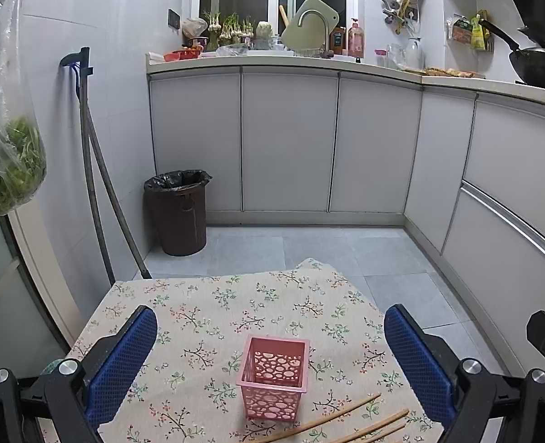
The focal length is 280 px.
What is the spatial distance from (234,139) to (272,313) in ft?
2.82

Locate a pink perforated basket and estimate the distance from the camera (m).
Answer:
(274, 377), 0.347 m

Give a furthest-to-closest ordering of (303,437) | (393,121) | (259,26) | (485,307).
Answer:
(259,26) → (393,121) → (485,307) → (303,437)

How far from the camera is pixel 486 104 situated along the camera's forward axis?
65.6 cm

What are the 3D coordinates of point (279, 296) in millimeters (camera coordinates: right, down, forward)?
(13, 143, 520)

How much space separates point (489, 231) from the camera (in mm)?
698

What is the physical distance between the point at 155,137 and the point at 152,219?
36.6 cm

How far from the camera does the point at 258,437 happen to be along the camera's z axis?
28.2 cm

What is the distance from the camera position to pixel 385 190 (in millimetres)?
1276

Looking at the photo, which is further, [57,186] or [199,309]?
[57,186]

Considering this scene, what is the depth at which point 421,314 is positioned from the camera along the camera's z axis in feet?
2.70

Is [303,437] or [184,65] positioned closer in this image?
[303,437]

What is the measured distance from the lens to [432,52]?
125.6cm

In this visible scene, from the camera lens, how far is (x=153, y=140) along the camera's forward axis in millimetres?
1136

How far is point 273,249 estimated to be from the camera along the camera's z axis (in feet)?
3.90

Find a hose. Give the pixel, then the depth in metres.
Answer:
[95, 207], 0.601 metres

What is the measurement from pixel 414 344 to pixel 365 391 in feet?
1.12

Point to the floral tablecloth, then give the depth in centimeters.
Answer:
(200, 320), 46.1 centimeters

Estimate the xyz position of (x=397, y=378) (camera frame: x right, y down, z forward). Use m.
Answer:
(0.196, 0.243, 0.355)

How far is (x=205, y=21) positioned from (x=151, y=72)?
69.4 cm

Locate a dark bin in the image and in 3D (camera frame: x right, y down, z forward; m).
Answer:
(178,213), at (-0.359, -0.031, 1.026)
